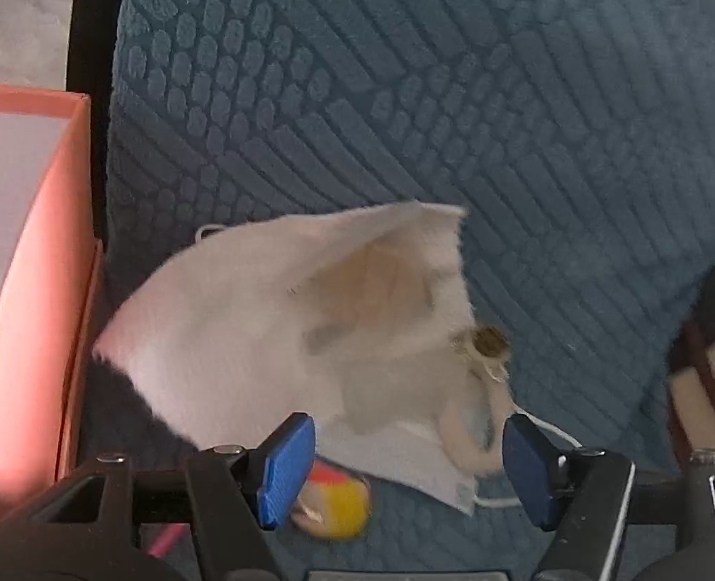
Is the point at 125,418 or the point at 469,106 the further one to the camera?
the point at 125,418

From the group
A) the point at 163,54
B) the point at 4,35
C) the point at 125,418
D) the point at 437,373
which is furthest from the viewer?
the point at 4,35

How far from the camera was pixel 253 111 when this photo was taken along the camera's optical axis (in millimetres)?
193

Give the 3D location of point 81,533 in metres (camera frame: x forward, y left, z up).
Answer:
(0.067, 0.043, -0.036)

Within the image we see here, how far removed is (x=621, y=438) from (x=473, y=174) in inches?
7.85

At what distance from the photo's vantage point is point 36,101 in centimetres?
16.6

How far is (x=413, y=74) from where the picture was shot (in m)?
0.188

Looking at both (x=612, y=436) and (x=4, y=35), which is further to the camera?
(x=4, y=35)

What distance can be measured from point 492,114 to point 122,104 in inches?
5.79

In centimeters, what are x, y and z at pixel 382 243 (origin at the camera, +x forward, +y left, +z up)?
(24.3, -1.1, 2.2)

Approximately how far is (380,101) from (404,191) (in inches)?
1.83

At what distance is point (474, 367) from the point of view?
0.924 feet

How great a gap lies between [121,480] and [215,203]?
159 mm

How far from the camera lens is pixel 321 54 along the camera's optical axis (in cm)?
17.9

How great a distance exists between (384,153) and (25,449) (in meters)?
0.172

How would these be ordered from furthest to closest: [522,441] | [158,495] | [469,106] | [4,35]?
[4,35], [469,106], [522,441], [158,495]

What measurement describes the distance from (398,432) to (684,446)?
197 millimetres

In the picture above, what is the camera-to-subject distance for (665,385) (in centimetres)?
30.9

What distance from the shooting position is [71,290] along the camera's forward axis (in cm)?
19.2

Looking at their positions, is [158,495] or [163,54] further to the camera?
[163,54]

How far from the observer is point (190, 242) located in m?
0.243

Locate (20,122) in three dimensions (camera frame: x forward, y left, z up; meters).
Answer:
(0.169, 0.132, 0.065)

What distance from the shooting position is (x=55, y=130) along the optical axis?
16.9 cm
